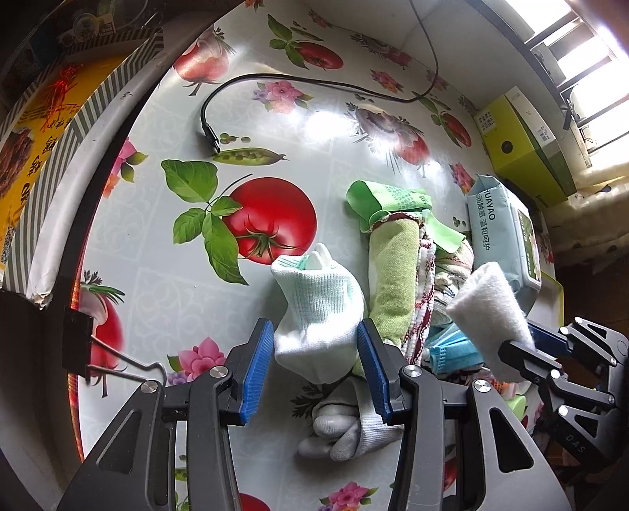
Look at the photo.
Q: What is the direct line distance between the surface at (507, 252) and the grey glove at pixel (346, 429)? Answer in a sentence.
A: Going straight from the surface at (507, 252) to the grey glove at pixel (346, 429) covers 223 mm.
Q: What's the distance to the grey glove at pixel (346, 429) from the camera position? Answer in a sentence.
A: Looking through the camera, the grey glove at pixel (346, 429) is about 124 mm away.
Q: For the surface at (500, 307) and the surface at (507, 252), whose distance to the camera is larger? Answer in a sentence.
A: As for the surface at (500, 307) and the surface at (507, 252), the farther away is the surface at (507, 252).
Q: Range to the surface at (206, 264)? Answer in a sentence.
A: The depth at the surface at (206, 264) is 151 mm.
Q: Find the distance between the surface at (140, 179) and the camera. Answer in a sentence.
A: The distance from the camera to the surface at (140, 179) is 139 mm.
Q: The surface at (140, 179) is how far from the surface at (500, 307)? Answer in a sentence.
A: distance from the surface at (500, 307) to the surface at (140, 179) is roughly 267 mm
